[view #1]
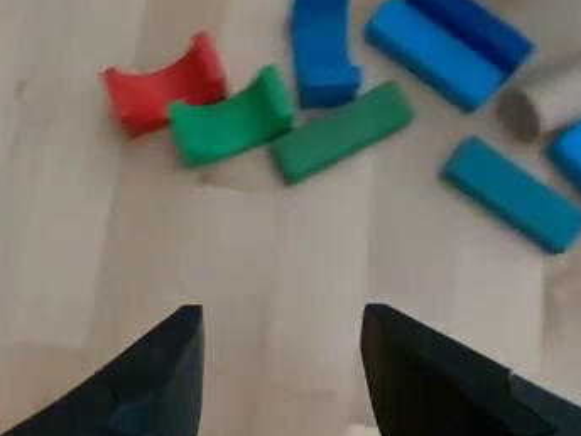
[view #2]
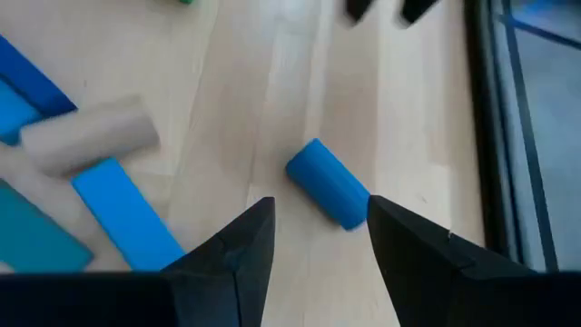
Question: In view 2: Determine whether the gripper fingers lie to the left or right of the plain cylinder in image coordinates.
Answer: right

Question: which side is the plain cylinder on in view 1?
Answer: right

